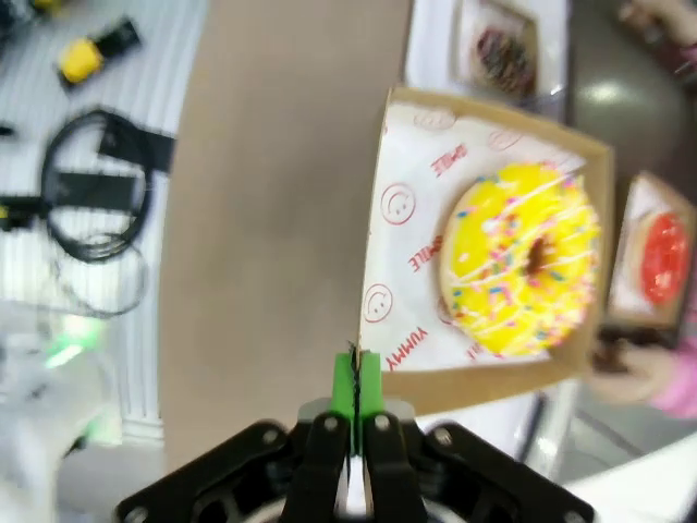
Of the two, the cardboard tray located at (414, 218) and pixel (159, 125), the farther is pixel (159, 125).
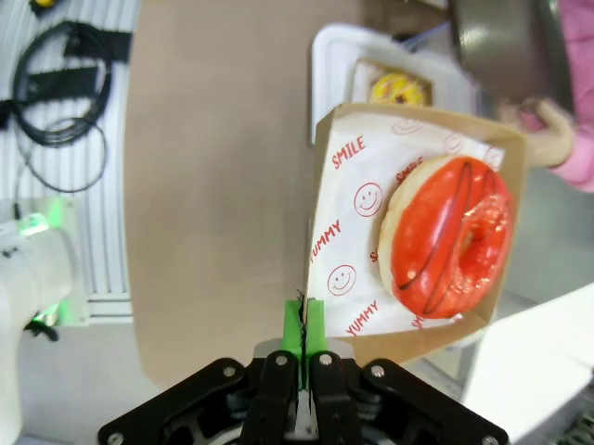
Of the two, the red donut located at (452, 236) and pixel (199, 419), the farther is the red donut located at (452, 236).
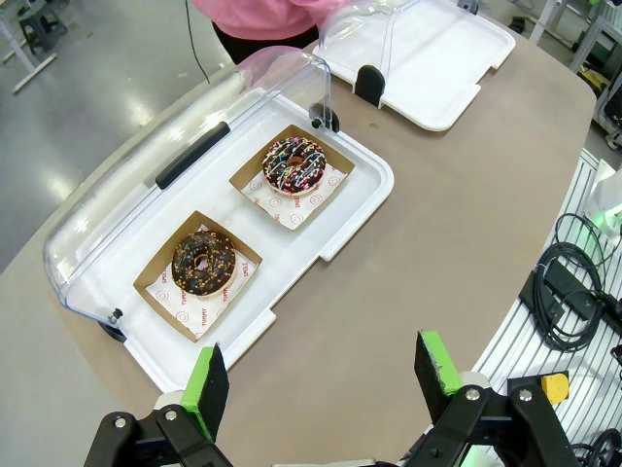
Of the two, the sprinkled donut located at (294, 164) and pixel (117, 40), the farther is pixel (117, 40).
